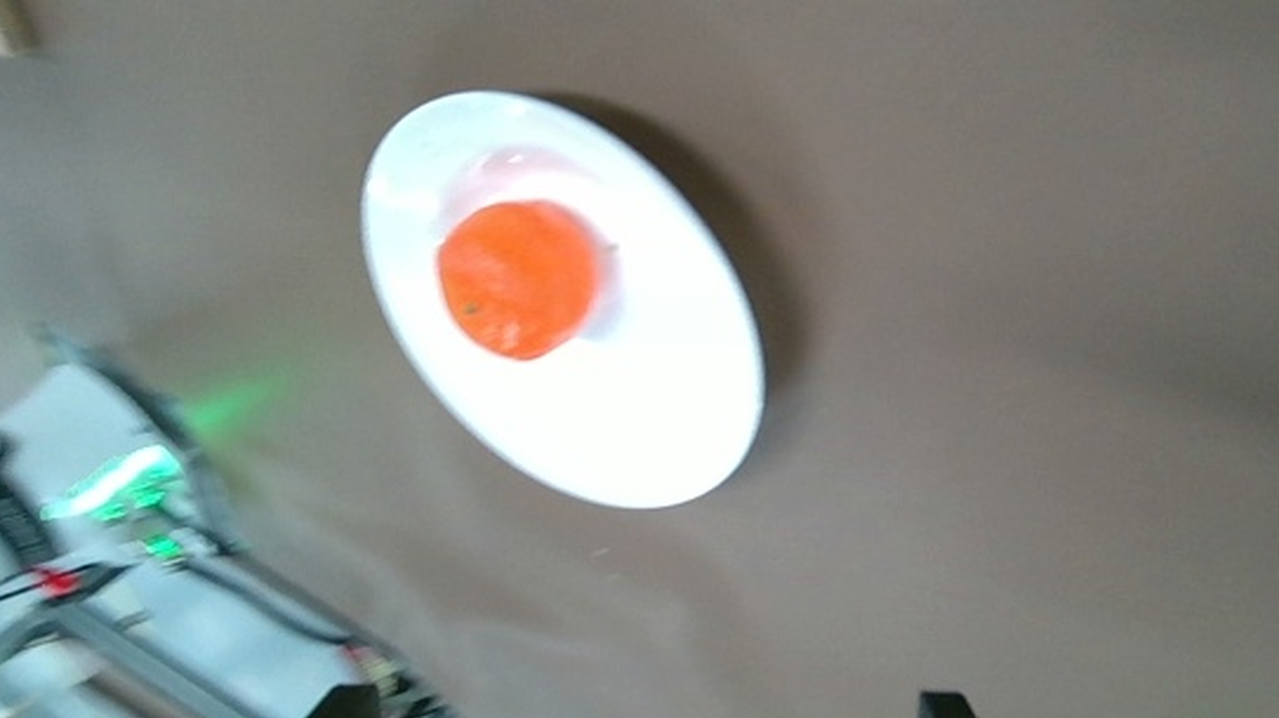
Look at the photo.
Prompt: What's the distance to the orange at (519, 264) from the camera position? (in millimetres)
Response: about 396 millimetres

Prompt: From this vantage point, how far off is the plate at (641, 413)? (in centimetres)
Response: about 46.6 centimetres

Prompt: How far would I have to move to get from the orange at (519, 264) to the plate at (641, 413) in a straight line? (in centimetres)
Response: about 10.8 centimetres

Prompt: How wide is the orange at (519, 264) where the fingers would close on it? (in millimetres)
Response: about 69 millimetres

